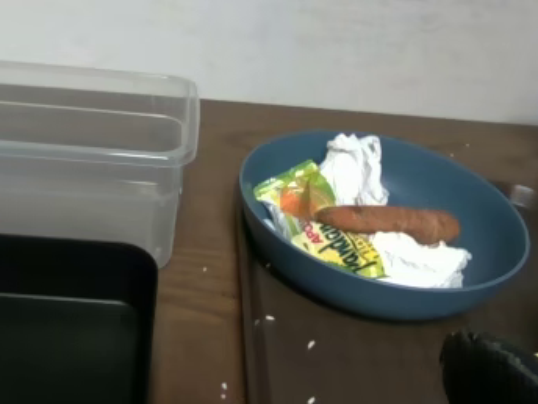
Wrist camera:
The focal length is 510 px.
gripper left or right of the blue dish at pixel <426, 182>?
Left
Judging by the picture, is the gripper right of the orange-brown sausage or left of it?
Left
